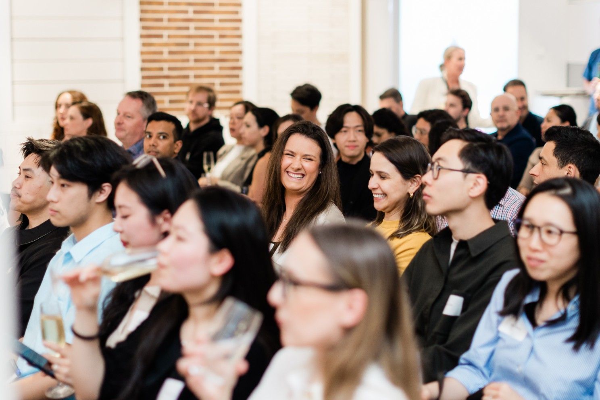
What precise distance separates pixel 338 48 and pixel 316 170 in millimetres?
4846

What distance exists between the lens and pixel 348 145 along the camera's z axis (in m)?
4.48

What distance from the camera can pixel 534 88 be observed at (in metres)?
8.40

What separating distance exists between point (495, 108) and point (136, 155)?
2956mm

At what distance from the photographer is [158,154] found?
16.3 feet

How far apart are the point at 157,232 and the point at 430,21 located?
680 cm

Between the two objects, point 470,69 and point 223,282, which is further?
point 470,69

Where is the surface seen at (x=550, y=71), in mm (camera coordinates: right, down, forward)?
(3067, -1579, 8430)

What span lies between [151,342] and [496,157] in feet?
4.29

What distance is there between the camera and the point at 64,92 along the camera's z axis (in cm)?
614

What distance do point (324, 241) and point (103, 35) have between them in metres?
6.41

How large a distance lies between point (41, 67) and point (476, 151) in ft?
18.9

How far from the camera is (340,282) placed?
1.28 m

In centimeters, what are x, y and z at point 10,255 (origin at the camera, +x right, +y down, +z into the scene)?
(-124, 24, 295)

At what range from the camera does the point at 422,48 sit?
26.9ft

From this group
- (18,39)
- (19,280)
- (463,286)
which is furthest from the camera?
(18,39)

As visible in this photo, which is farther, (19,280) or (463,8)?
(463,8)

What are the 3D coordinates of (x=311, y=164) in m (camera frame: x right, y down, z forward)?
(0.05, -0.16, 3.13)

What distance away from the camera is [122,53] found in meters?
7.16

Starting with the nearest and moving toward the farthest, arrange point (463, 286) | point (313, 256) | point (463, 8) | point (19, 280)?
point (313, 256), point (463, 286), point (19, 280), point (463, 8)

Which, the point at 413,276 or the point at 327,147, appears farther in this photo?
the point at 327,147

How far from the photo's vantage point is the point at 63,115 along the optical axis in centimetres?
579

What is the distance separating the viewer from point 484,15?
8266 millimetres
